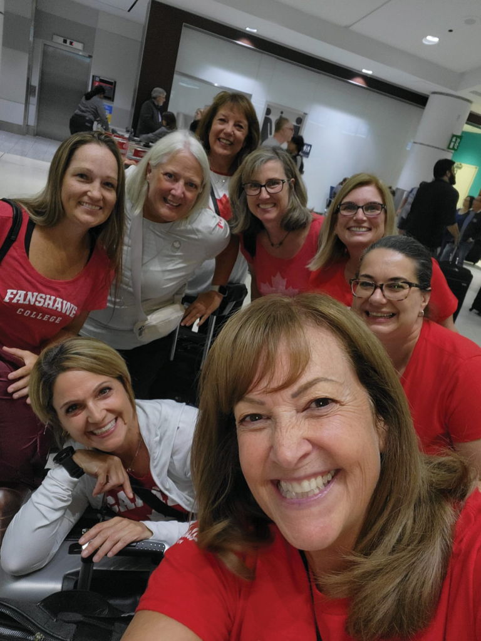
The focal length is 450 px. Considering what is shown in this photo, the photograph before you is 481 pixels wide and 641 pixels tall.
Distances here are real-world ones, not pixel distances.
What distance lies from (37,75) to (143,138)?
9.56 meters

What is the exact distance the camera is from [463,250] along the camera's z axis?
9.56 metres

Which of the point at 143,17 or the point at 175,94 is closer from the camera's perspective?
the point at 175,94

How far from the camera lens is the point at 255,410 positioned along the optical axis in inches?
34.9

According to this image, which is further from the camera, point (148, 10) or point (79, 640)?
point (148, 10)

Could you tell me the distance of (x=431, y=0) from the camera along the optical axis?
19.4 ft

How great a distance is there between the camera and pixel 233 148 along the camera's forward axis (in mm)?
2703

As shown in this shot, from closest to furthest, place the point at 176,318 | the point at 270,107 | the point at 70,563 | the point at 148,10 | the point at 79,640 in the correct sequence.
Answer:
the point at 79,640, the point at 70,563, the point at 176,318, the point at 148,10, the point at 270,107

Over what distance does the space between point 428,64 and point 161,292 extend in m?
9.03

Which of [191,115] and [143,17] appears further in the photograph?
[143,17]

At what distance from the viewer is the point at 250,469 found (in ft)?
2.85

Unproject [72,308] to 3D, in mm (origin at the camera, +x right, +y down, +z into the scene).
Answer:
(-712, -49, 1925)

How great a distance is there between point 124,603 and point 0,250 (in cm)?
132

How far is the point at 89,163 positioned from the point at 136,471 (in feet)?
3.98

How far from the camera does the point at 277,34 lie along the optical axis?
28.4ft

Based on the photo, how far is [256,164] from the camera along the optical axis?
7.50ft

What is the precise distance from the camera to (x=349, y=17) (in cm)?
739

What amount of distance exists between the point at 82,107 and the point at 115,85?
5.10m

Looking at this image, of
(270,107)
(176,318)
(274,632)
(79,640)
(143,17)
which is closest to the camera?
(274,632)

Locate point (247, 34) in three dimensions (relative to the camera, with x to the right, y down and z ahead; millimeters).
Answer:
(147, -5845, 9297)

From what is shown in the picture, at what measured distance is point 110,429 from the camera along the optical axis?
1.63 metres

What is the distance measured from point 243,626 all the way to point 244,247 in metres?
2.03

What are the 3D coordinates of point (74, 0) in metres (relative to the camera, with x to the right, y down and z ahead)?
(-4.55, -8.75, 12.44)
